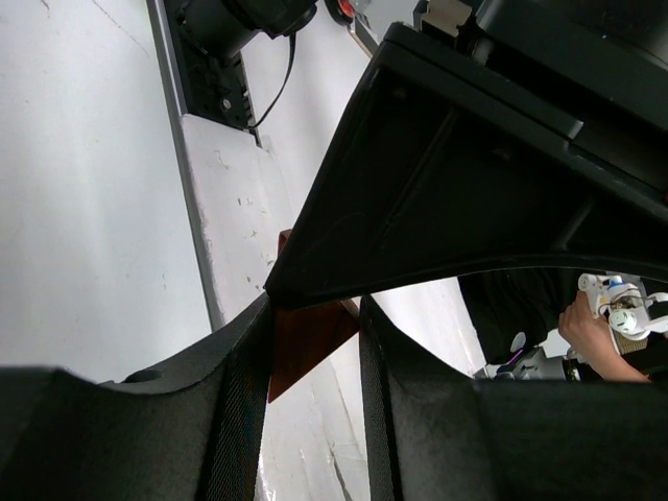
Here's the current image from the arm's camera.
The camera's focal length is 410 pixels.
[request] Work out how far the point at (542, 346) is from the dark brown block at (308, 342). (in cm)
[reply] approx. 100.3 cm
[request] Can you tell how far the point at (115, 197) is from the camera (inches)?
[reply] approx. 11.8 in
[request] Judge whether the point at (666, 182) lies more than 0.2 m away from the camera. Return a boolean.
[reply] false
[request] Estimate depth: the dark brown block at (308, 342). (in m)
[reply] approx. 0.135 m
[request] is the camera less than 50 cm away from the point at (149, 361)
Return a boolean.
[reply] true
